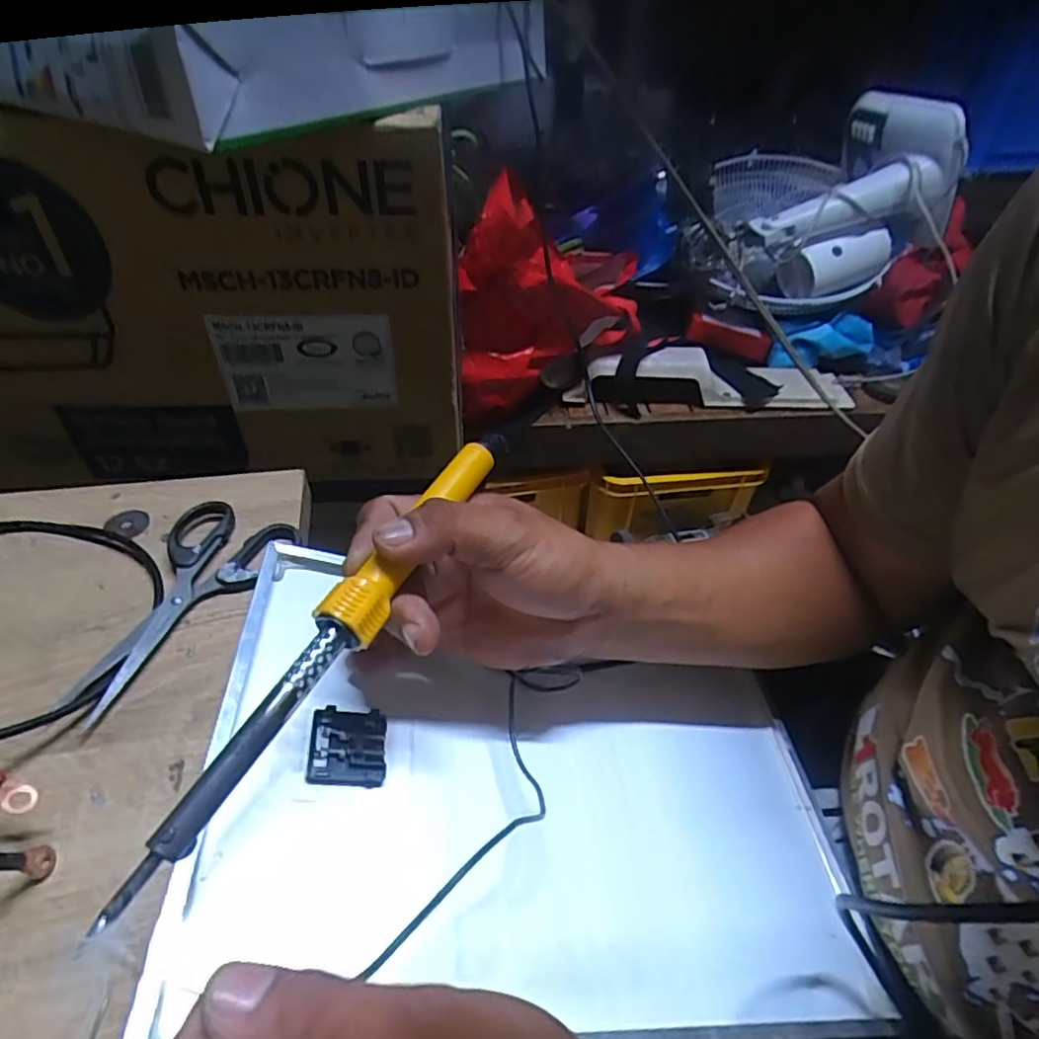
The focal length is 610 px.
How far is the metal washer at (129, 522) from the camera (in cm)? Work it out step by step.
Opposite edges: (103, 525), (149, 525)
Real size across the view ≈ 2.9 cm
Size in pixels = 149 − 103 = 46 px
Depth = focal length × real size / size in pixels = 610 × 2.9 / 46 = 38.5 cm
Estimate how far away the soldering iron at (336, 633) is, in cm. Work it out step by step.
Opposite edges: (495, 458), (90, 929)
Real size across the view ≈ 25.0 cm
Size in pixels = √((495 − 90)² + (929 − 458)²) = 621 px
Depth = focal length × real size / size in pixels = 610 × 25.0 / 621 = 24.6 cm
